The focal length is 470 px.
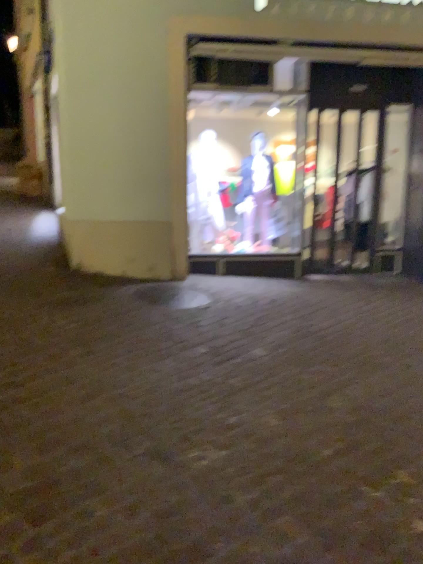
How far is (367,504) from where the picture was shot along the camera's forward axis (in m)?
1.90

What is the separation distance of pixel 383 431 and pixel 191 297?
2.41 meters

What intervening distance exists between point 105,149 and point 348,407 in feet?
11.4

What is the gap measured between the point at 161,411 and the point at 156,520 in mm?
736

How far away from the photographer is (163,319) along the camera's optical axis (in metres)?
3.82

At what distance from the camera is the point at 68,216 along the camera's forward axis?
15.9ft

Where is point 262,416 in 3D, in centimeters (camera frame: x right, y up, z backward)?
(27, -74, -248)

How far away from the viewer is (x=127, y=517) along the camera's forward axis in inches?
68.3

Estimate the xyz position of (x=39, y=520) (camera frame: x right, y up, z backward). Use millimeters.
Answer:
(-614, -877, -1694)

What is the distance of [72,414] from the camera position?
235cm

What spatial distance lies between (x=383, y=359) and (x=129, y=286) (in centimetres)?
251

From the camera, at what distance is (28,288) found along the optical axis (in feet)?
13.9

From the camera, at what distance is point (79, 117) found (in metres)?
4.72

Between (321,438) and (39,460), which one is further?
(321,438)

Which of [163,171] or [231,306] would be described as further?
[163,171]

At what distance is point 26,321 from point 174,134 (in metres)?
2.43

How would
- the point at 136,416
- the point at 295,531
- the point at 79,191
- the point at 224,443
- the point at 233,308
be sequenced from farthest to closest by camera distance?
1. the point at 79,191
2. the point at 233,308
3. the point at 136,416
4. the point at 224,443
5. the point at 295,531

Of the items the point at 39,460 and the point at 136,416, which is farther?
the point at 136,416

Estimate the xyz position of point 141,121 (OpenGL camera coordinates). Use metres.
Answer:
(-0.70, 1.56, -4.77)

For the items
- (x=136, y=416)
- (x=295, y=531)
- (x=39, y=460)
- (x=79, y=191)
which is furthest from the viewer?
(x=79, y=191)

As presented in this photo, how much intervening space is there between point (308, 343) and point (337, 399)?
0.81m

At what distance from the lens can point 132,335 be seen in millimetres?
3434

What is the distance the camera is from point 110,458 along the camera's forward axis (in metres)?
2.05
